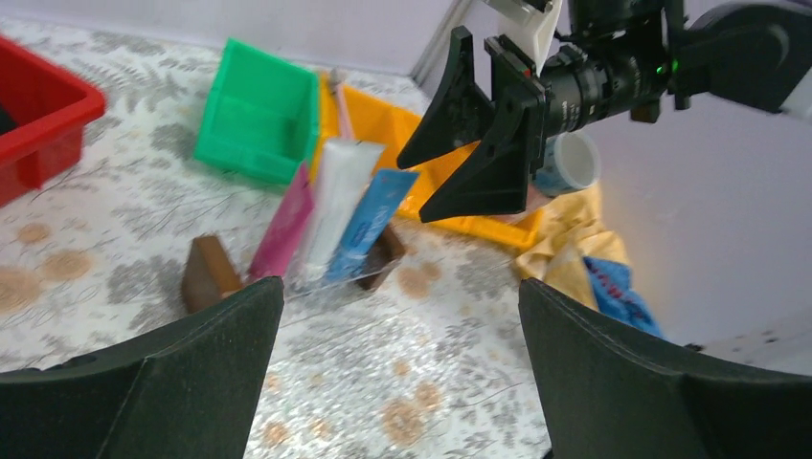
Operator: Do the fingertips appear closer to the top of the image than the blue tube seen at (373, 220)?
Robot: No.
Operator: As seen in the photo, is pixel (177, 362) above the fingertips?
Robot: No.
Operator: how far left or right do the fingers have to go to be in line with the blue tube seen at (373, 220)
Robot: Left 0.029 metres.
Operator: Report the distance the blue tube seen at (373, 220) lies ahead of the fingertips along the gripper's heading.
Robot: 0.166 metres.
